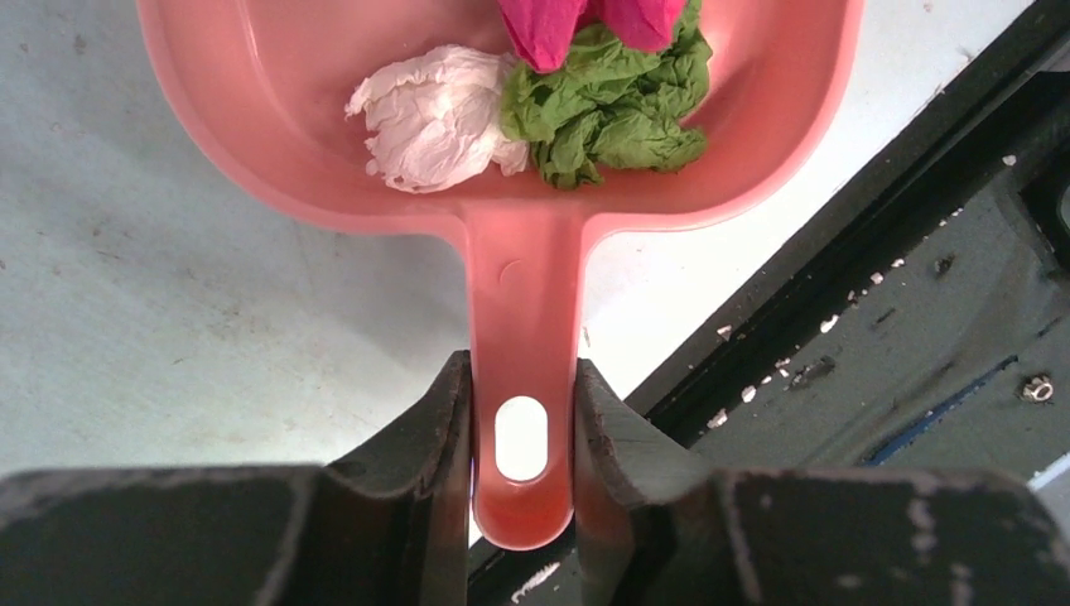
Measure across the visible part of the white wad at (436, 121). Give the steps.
Real span ≈ 3.0 cm
Edges: (422, 55), (451, 187)
Apparent span = √((451 - 422)² + (187 - 55)²) = 135 px
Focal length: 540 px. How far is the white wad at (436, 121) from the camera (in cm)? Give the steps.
Depth = focal length · real span / apparent span = 540 · 3.0 / 135 = 12.0 cm
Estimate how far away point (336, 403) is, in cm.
16.4
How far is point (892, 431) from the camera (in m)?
0.190
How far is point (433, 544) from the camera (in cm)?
6.8
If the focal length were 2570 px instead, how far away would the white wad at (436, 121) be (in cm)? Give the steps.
Depth = focal length · real span / apparent span = 2570 · 3.0 / 135 = 57.1 cm
